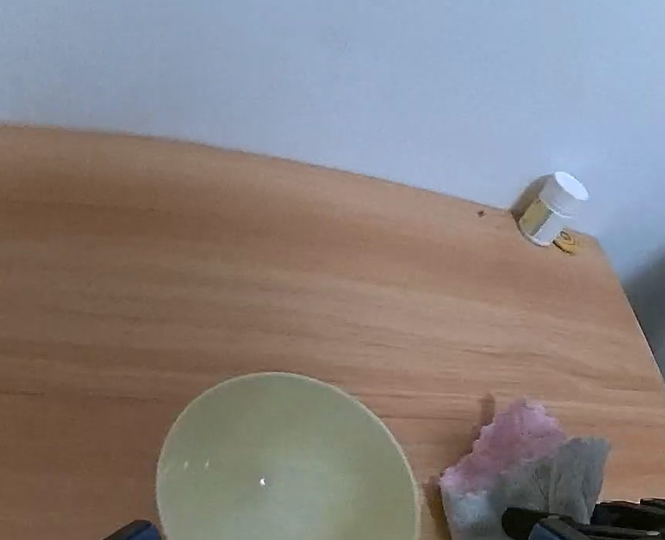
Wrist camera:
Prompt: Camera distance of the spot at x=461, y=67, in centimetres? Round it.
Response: Around 44 cm

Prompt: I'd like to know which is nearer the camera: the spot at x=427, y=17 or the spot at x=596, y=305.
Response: The spot at x=427, y=17

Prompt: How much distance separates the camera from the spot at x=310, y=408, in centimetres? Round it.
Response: Around 26 cm

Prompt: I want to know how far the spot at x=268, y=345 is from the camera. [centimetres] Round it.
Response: Around 36 cm

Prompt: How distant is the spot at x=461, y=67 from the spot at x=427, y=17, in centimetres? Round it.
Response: Around 5 cm

